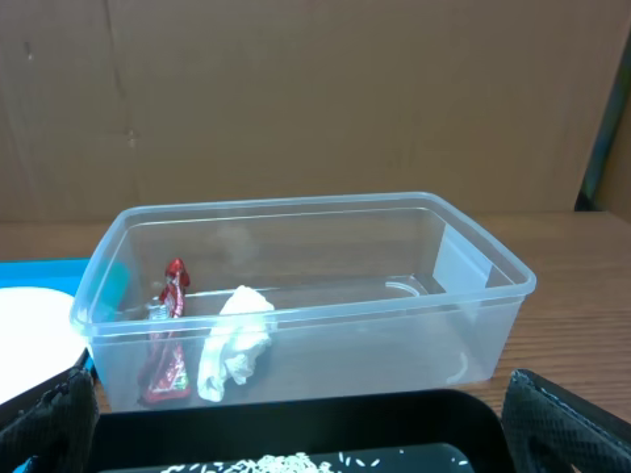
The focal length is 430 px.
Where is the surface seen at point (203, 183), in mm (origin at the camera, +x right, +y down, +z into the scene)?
(-162, -77, 607)

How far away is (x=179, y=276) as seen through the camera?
37.8cm

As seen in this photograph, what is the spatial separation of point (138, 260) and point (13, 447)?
35.4cm

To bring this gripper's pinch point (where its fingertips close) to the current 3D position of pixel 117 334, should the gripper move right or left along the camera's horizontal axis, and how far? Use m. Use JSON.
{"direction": "left", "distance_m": 0.116}

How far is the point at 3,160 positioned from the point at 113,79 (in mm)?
195

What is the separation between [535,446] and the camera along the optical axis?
0.278 ft

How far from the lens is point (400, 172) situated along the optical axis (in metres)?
0.64

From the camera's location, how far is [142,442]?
0.864 ft

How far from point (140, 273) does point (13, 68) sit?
33.6 cm

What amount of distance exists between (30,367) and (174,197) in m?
0.32

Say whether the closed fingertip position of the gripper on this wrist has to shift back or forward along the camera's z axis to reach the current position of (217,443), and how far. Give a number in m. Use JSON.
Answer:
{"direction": "forward", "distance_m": 0.176}

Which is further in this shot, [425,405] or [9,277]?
[9,277]

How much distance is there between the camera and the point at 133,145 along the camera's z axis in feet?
1.87

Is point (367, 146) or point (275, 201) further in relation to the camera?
point (367, 146)

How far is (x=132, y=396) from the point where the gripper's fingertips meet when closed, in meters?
0.24

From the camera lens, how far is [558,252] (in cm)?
56.6

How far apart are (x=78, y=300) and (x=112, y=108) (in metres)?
0.36

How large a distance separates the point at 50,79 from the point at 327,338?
1.610 feet

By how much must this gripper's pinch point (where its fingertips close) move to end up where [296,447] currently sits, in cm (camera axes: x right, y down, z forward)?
(-0.8, 10.4, 18.5)

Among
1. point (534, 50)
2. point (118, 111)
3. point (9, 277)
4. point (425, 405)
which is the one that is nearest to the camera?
point (425, 405)

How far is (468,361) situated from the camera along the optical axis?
1.112 ft

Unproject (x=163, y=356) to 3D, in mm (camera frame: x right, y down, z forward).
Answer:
(-99, 78, 273)

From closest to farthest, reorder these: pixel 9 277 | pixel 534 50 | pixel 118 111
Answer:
pixel 9 277
pixel 118 111
pixel 534 50

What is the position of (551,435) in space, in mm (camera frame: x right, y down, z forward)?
(43, 36, 79)

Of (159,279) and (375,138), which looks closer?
(159,279)

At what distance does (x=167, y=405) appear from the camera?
29.8cm

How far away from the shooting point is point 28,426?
0.231 ft
